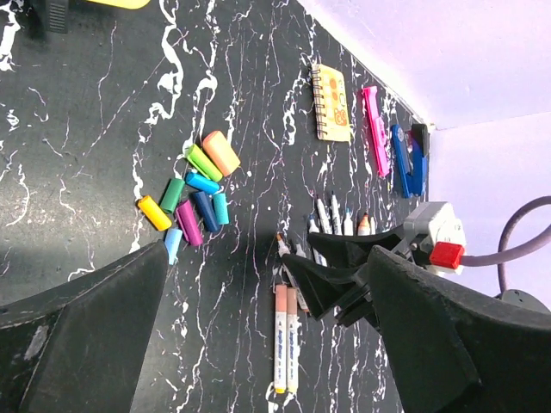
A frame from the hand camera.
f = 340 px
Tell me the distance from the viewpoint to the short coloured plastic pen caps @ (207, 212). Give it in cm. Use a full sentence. Looking through the camera, the short coloured plastic pen caps @ (207, 212) is about 31.5 cm away.
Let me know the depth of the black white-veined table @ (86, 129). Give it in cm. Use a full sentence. The camera depth at the black white-veined table @ (86, 129) is 24.7 cm.
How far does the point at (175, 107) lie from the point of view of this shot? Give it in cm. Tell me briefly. The point at (175, 107) is at a depth of 30.4 cm.
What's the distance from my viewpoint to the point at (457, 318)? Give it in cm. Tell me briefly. The point at (457, 318) is at a depth of 7.7 cm.
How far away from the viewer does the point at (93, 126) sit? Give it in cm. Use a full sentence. The z-distance from the camera to the point at (93, 126) is 25.0 cm.
